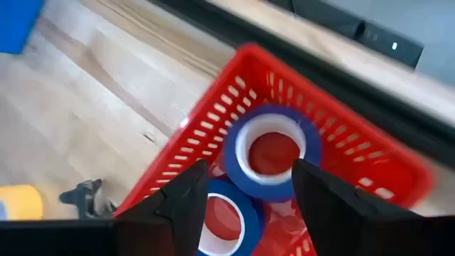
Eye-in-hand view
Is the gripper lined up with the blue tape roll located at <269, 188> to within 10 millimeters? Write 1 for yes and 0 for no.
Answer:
0
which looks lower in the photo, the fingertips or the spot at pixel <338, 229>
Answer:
the spot at pixel <338, 229>
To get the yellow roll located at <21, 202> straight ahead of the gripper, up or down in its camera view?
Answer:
down
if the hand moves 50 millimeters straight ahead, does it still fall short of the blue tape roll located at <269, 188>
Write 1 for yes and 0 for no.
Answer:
0
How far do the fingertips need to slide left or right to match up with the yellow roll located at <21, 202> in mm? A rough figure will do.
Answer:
220 to the left
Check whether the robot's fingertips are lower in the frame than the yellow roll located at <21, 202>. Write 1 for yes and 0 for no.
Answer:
0
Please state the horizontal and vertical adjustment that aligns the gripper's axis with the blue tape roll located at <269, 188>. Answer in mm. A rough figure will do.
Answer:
14 to the right, then 29 down
